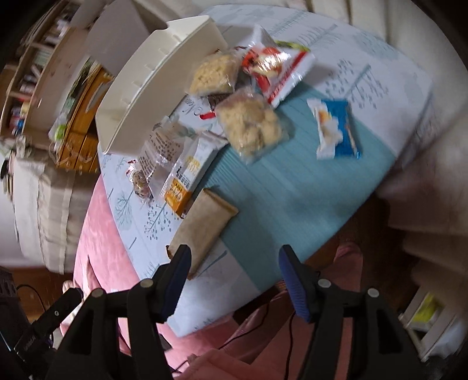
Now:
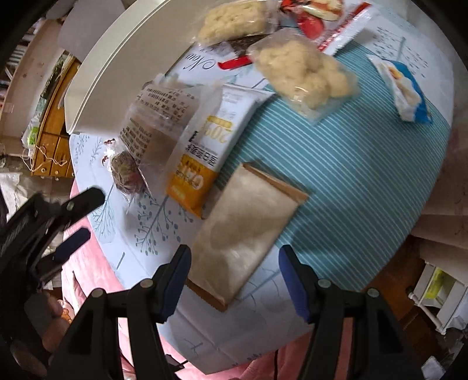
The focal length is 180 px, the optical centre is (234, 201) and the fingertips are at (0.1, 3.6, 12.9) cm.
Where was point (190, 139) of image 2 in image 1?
[177, 171]
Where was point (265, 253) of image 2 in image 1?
[213, 243]
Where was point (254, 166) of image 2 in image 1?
[211, 190]
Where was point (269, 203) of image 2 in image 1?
[215, 213]
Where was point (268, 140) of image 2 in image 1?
[222, 173]
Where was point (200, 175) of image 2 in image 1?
[181, 193]
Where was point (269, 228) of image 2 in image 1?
[214, 227]
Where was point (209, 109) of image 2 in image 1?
[189, 152]
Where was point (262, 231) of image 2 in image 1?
[210, 228]
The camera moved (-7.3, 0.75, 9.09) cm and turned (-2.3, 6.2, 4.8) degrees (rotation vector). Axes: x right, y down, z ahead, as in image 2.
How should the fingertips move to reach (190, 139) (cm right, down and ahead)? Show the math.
In image 1: (177, 171)
Lens distortion: too large to triangulate
Depth by eye ≈ 14.1 cm
Right of the camera ≈ -3.7 cm
Down from the camera ≈ -5.2 cm
Offset = (right, down, depth) - fingertips = (-3.7, -5.2, 14.1) - (0.1, 3.6, 12.9) = (-3.8, -8.8, 1.2) cm
Between the fingers? no
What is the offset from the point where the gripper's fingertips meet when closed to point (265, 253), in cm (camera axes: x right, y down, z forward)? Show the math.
In image 1: (213, 243)
Lens distortion: small
Without the rotation = (213, 243) rotated by (2.3, -6.2, -4.8) degrees = (197, 239)
Shift in x = 197 - 265 = -68 px
Pixels from centre = 197 - 234 = -37 px
Depth = (focal length × move right - pixels from centre × move ahead) / shift = (180 × (-7.3) - (-37) × 9.09) / (-68) = (-1314 - (-336.33)) / (-68) = -977.67 / (-68) = 14.4 cm
Right of the camera ≈ 2.6 cm
Down from the camera ≈ 4.4 cm
Offset = (right, down, depth) - fingertips = (2.6, 4.4, 14.4) - (0.1, 3.6, 12.9) = (2.5, 0.8, 1.5) cm
Between the fingers? maybe
